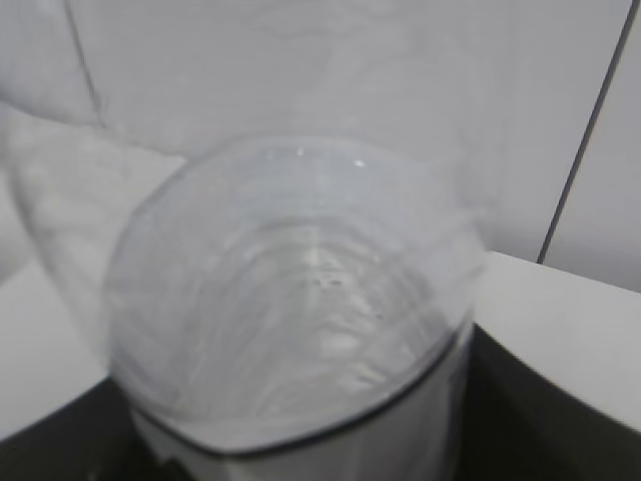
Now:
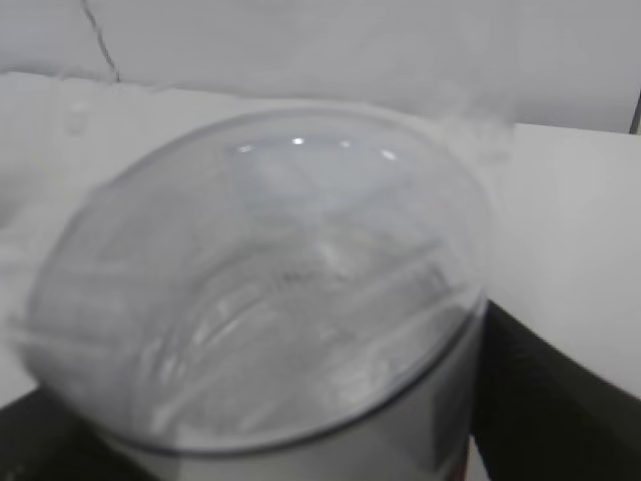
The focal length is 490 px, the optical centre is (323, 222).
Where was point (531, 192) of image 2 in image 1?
[457, 305]
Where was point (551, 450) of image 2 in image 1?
on the gripper
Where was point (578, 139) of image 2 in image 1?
[498, 260]
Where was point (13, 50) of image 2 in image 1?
[1, 87]
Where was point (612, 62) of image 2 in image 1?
[530, 202]
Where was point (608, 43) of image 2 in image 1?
[528, 189]
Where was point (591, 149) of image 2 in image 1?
[507, 271]
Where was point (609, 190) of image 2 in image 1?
[516, 312]
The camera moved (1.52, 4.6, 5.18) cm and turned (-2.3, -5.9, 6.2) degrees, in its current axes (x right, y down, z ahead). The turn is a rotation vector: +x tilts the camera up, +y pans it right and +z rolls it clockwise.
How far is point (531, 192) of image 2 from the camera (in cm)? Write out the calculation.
Match in image 1: (457, 305)
Lens distortion: small
With the camera's turn undone = (457, 305) rotated by (2.3, 5.9, -6.2) degrees = (519, 269)
Parallax in y = 269 - 192 = 77 px
Pixels from centre = 269 - 222 = 47 px
Depth = (focal length * move down - pixels from centre * move ahead) / parallax = (490 * 4.6 - 47 * 5.18) / 77 = (2254 - 243.46) / 77 = 2010.54 / 77 = 26.1 cm
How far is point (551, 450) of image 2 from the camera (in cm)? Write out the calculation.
Match in image 1: it moves with the camera, so can't triangulate
Estimated depth ~ 7.3 cm
